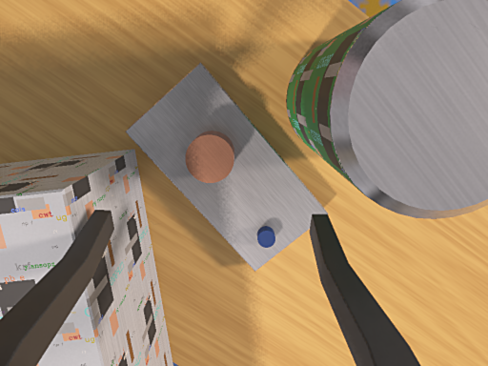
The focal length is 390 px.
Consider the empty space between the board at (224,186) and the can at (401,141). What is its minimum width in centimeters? 1.5
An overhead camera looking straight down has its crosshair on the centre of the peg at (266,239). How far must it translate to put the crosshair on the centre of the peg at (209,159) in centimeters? 5.8
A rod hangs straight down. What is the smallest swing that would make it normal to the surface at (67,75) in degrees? 0
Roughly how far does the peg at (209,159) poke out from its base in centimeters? 2.0
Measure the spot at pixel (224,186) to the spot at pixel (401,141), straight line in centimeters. 12.9
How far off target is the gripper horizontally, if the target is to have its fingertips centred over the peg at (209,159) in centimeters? 1.7
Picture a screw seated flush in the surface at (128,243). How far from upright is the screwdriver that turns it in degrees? 90
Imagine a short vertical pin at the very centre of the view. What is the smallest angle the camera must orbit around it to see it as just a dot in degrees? 14
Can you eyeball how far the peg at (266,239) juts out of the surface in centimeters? 0.8
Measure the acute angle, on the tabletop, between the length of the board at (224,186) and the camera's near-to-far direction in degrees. 39
